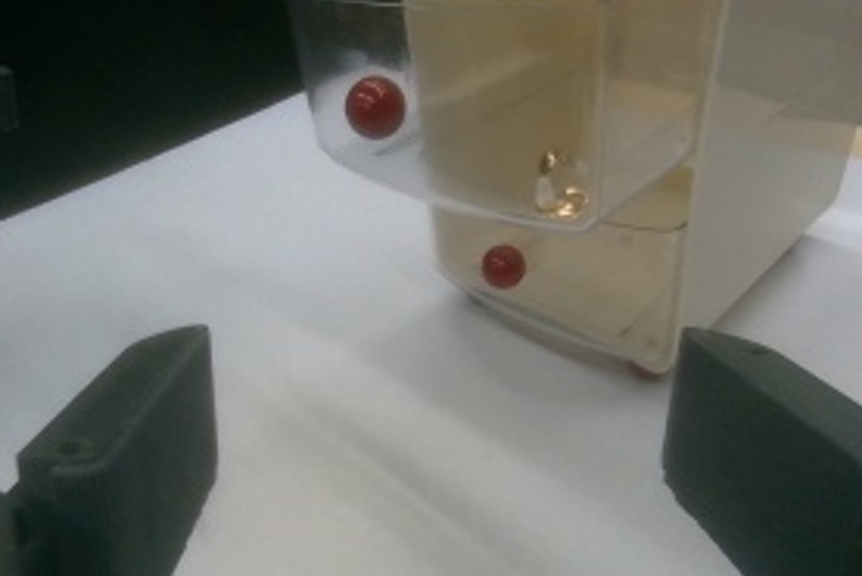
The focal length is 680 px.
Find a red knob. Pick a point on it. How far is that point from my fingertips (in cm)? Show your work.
Where the fingertips would meet: at (431, 372), depth ≈ 11.2 cm
Red knob: at (374, 104), depth ≈ 18.6 cm
Ahead = object depth - fingertip depth = 18.6 - 11.2 = 7.4 cm
Right of the fingertips ≈ -1.0 cm
Down from the fingertips ≈ -6.8 cm
Total distance = sqrt(ahead^2 + right^2 + down^2) = sqrt(7.4^2 + (-1.0)^2 + (-6.8)^2) = 10.1 cm
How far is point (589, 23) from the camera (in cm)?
14.9
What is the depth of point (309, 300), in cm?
36.6
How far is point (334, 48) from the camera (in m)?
0.20
